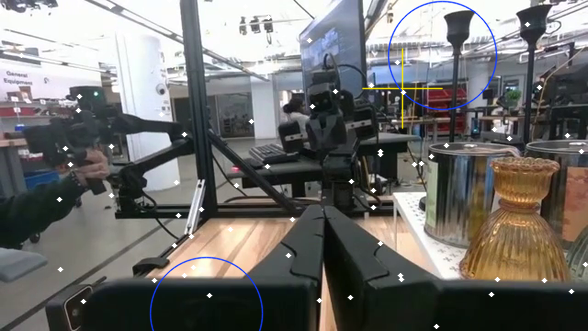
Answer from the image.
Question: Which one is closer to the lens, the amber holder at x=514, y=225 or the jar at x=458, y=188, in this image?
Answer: amber holder

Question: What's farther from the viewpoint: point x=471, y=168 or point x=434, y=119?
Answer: point x=434, y=119

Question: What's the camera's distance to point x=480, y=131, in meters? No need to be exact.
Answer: 4.7

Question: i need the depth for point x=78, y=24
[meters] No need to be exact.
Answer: 3.4

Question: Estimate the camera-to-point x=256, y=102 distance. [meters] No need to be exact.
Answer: 4.5

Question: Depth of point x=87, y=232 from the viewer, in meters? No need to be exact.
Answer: 2.4

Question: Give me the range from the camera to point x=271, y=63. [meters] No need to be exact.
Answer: 4.4

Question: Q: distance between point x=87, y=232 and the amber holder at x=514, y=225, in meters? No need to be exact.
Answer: 2.9

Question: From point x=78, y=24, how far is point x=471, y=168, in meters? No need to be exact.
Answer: 4.4

